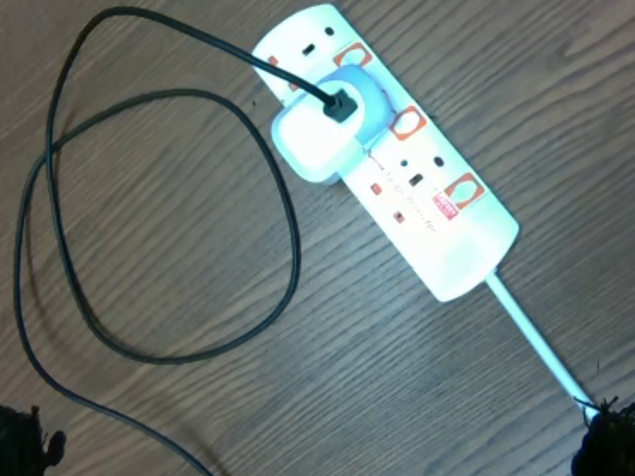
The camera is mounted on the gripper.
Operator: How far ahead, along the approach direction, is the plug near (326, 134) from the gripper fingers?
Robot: 24.0 cm forward.
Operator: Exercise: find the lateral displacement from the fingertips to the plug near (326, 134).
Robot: Roughly 0.5 cm right for the plug near (326, 134).
